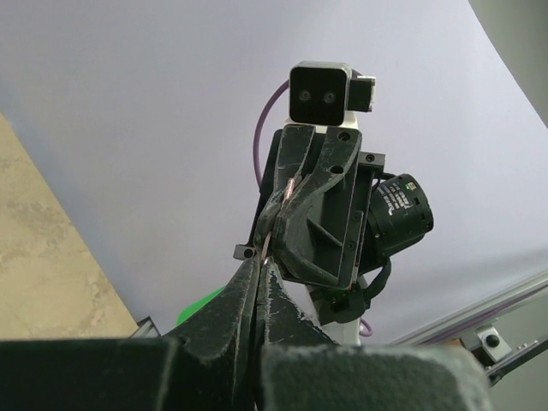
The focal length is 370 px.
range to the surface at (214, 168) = 0.773 m
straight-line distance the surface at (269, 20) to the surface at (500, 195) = 0.566 m
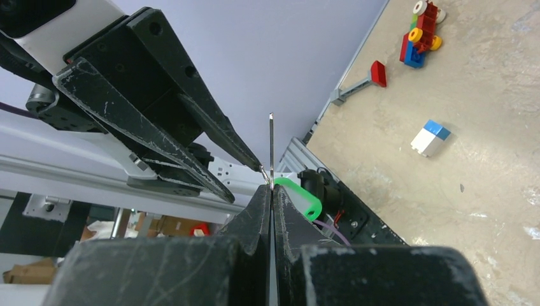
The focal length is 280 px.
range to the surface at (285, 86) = 0.817 m
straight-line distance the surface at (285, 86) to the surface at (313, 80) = 0.089 m
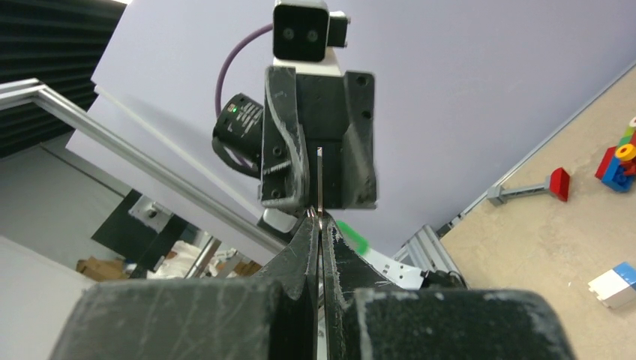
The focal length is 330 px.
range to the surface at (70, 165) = 3.501 m
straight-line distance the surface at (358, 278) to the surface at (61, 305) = 3.031 m
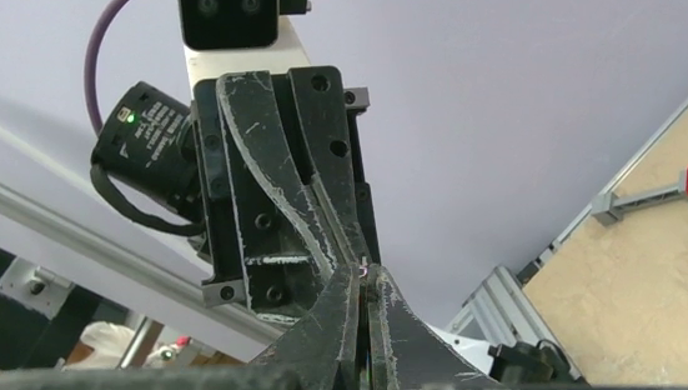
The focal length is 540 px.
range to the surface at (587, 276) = 0.730 m
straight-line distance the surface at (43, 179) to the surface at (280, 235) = 0.794 m
